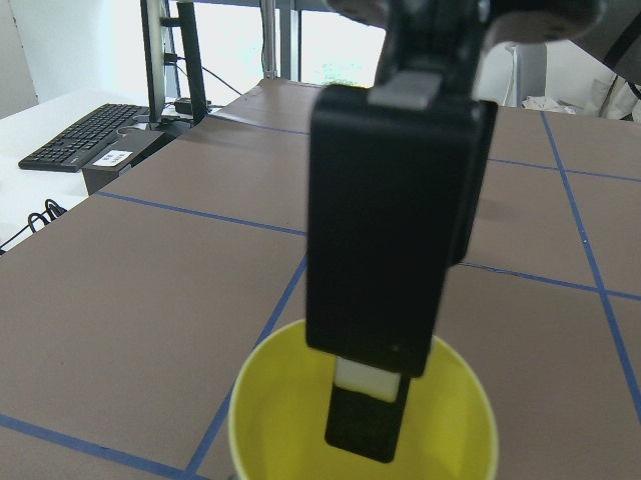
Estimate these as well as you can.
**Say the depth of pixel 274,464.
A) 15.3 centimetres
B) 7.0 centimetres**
A

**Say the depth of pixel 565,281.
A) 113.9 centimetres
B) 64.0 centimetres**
B

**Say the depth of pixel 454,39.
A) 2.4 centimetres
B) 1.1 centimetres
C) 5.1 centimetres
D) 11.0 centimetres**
D

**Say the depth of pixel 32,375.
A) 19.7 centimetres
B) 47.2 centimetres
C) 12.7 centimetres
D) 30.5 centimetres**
B

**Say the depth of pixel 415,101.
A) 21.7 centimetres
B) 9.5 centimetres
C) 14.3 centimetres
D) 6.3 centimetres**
B

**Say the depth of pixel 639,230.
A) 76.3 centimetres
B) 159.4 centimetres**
A

